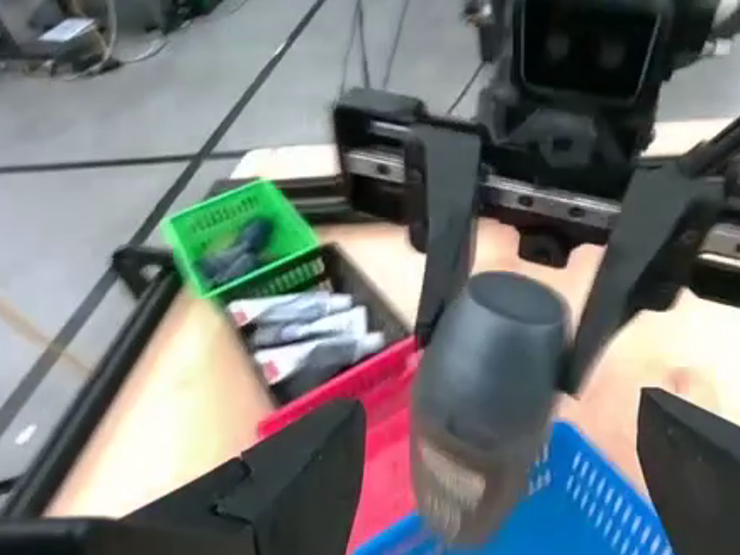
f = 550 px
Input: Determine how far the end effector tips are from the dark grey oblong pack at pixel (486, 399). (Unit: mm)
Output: 32 mm away.
